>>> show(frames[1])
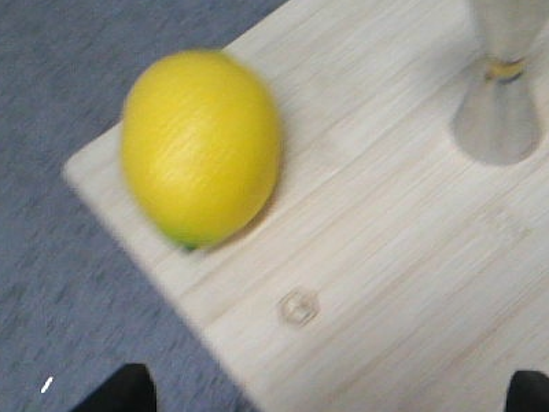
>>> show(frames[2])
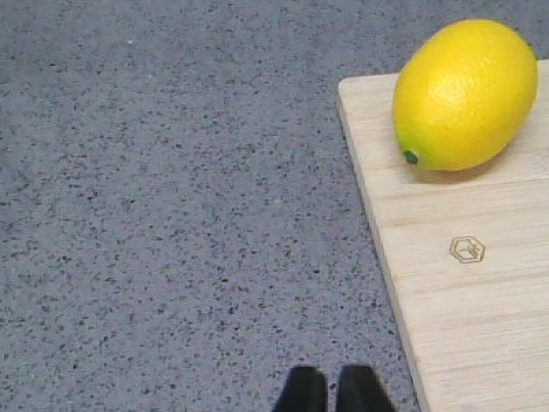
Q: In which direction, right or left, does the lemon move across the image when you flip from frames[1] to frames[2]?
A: right
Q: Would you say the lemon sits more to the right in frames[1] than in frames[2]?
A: no
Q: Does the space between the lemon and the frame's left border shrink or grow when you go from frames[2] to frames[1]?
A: shrink
